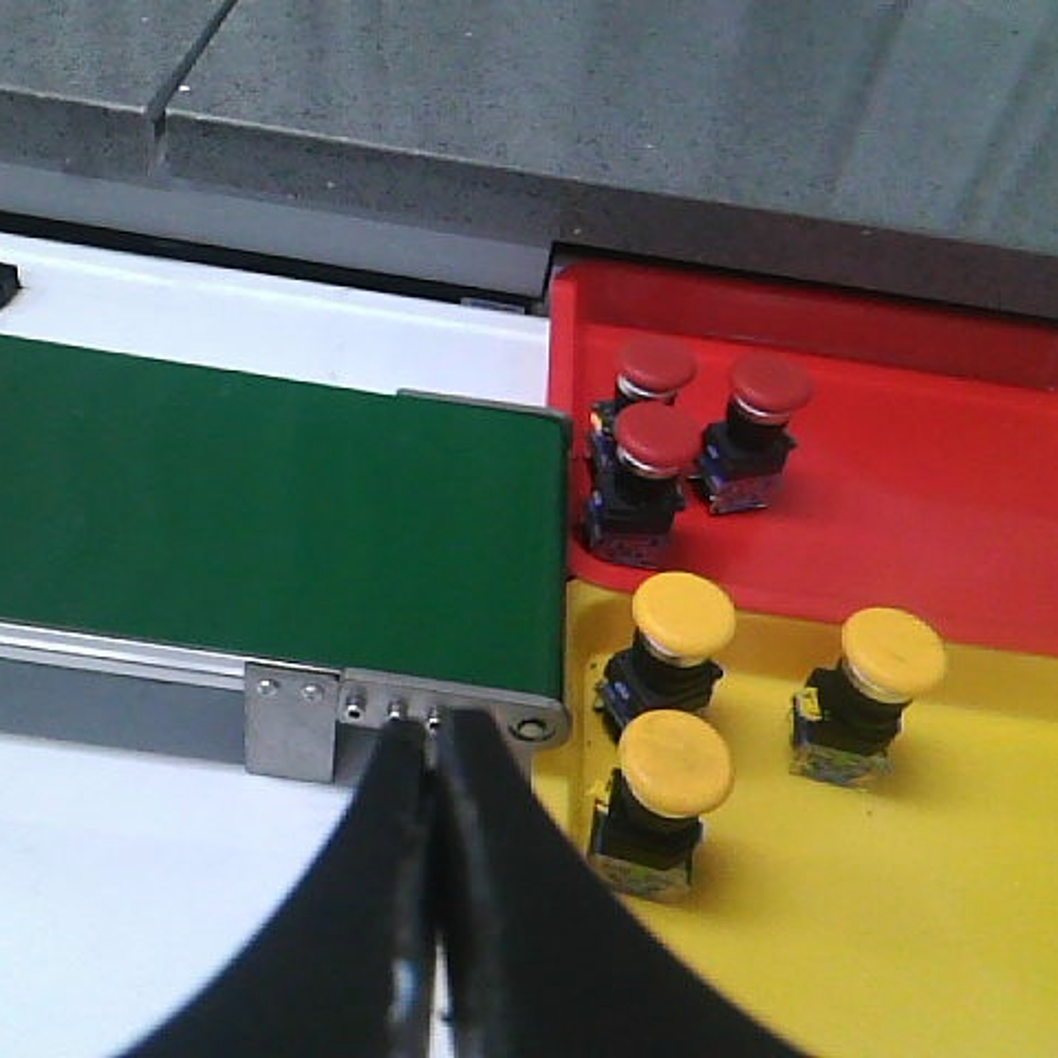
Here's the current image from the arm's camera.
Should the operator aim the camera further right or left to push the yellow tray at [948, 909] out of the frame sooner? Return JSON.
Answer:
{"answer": "left"}
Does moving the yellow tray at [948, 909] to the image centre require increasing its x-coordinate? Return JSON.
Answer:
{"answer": "no"}
